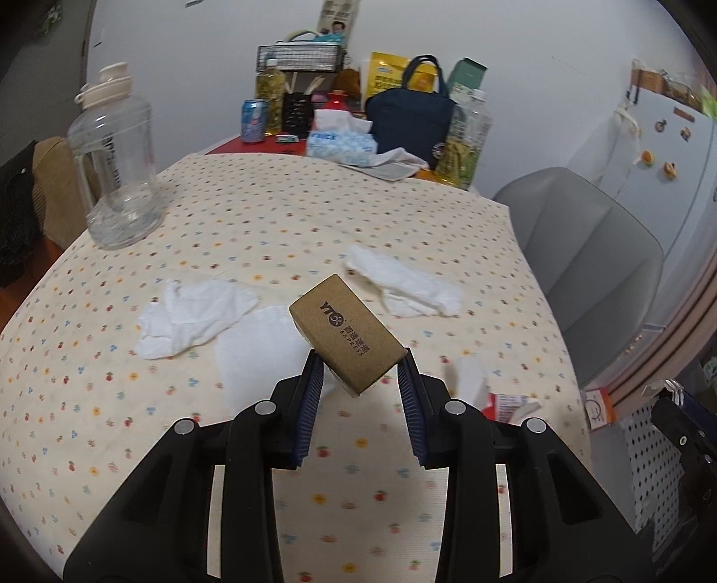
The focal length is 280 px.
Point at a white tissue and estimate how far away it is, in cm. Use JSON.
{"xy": [409, 292], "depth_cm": 23.9}
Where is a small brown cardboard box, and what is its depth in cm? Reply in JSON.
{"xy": [357, 347], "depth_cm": 10.5}
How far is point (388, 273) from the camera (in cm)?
24.3
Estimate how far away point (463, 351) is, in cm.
22.8
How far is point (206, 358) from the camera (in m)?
0.180
